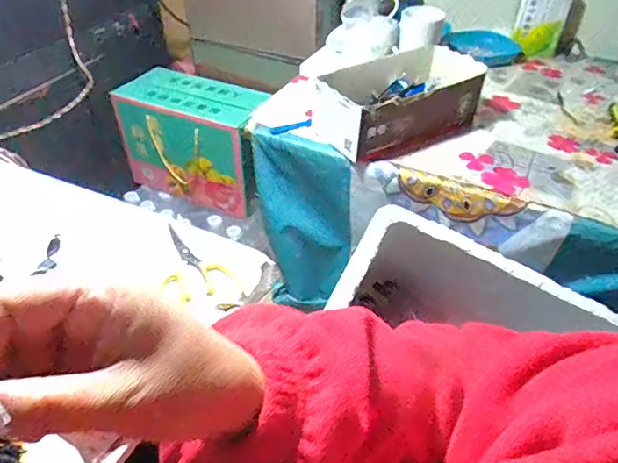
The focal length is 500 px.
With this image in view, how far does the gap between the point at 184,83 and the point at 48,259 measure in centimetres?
57.4

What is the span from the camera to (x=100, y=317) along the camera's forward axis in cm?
20.4

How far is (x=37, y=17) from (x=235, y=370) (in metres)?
0.889

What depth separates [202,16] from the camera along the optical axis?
104.7 centimetres

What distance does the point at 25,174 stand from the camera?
0.773 metres

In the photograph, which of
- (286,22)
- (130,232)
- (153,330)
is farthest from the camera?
(286,22)

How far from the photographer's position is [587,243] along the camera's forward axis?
68.5 cm

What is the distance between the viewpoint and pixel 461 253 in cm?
68.2

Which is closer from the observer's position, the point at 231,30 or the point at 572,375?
the point at 572,375

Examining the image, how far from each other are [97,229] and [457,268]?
0.498m

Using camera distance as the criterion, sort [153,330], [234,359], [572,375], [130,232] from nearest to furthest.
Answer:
[153,330] → [234,359] → [572,375] → [130,232]

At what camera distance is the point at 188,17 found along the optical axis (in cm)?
106.9

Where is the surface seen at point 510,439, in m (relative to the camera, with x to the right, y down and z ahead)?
(0.107, 0.111, 0.264)

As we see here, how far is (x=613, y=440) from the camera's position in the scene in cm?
22.0

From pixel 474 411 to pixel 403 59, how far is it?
673 millimetres

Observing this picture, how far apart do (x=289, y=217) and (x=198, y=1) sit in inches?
19.92

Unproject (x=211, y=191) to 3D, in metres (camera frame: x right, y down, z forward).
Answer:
(-0.215, -0.089, 1.101)

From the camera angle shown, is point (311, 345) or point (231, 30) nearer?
point (311, 345)

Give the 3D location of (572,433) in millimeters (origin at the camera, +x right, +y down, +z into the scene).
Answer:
(125, 96, 236)

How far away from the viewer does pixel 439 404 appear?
31.7 centimetres

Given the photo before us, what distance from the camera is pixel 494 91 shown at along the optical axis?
3.090ft

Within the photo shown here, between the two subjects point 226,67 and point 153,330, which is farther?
point 226,67

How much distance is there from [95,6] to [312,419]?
99.9 centimetres
